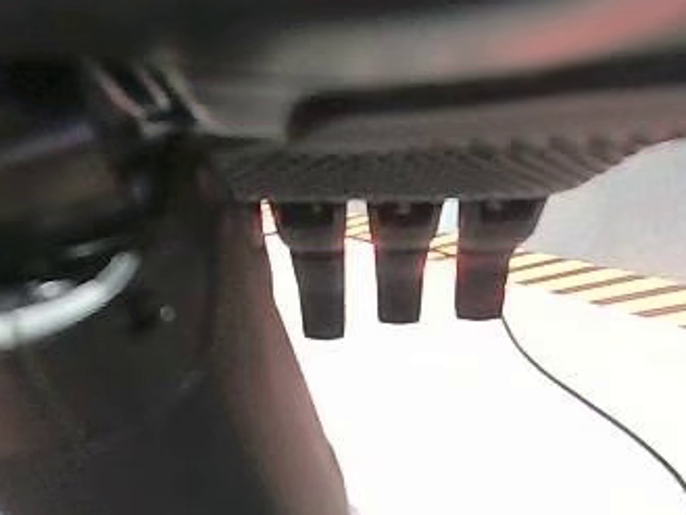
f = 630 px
In the real scene, the point at x=30, y=340 and the point at x=236, y=495 are separated by 1.5 inches, point to point.
The range from the camera to the point at x=559, y=78 is 2.7 inches.
The image puts the point at x=589, y=11 at a depth of 2.8 inches.
As the crow flies, the point at x=559, y=78 to the point at x=251, y=403 is 2.4 inches.
Relative to the camera, the point at x=253, y=438 sits at a depth of 3.8 inches.
